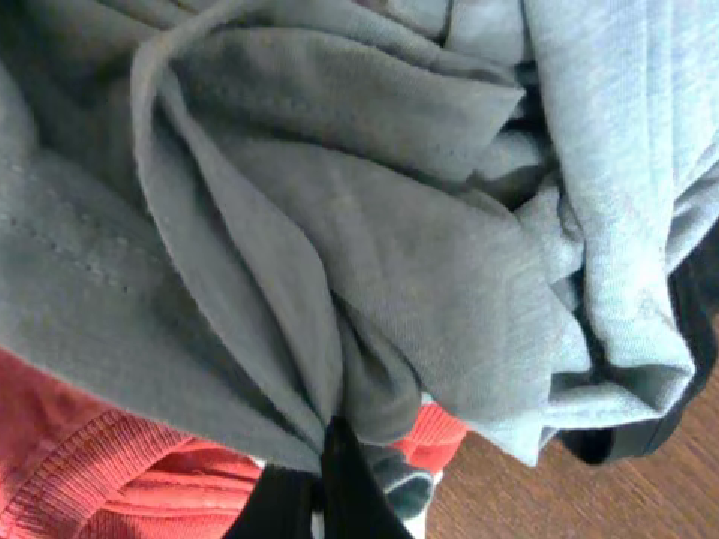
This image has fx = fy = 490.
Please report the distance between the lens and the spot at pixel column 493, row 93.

Approx. 3.8 in

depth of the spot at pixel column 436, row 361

Approx. 3.8 in

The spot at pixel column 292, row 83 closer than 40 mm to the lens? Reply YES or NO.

NO

